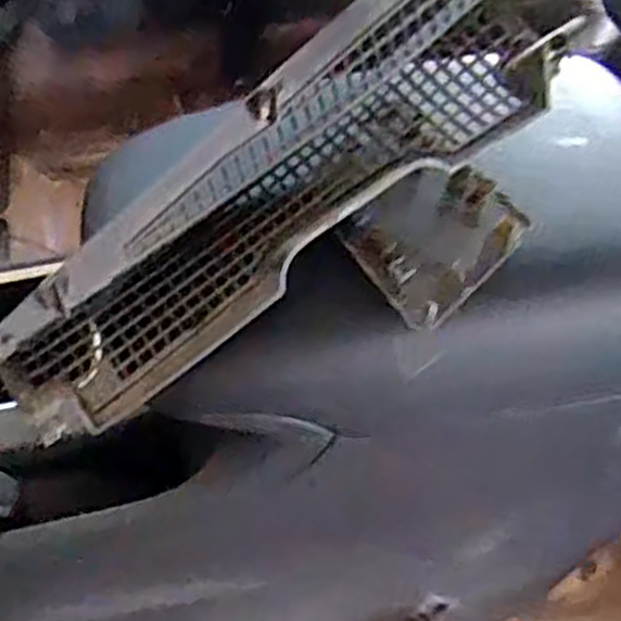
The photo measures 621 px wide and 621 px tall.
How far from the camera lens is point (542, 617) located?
620 mm

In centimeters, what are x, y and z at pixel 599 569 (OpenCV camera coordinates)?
(21.1, 19.0, 63.4)

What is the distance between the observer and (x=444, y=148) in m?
0.324

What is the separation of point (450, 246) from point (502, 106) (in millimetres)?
60

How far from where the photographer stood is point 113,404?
0.299m

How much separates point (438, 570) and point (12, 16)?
813 millimetres

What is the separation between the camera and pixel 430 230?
322 millimetres

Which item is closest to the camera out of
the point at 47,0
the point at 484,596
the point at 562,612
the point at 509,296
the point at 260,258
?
the point at 260,258

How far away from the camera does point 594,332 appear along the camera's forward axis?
0.360 metres

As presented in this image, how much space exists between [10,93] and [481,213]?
826mm

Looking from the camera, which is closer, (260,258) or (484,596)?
(260,258)

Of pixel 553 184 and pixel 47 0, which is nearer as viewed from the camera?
pixel 553 184

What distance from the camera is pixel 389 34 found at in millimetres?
327

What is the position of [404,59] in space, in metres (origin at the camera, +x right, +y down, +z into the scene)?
(0.036, -0.096, 0.331)

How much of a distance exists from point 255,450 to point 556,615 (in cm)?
38.1

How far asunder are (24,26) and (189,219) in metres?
0.787

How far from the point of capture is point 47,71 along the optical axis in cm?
100.3

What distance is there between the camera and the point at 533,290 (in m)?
0.351

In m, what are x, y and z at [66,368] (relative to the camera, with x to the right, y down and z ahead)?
(-0.091, 0.022, 0.311)

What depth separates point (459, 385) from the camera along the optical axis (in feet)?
1.150

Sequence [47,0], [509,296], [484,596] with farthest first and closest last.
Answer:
[47,0] > [484,596] > [509,296]

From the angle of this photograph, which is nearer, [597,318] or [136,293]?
[136,293]
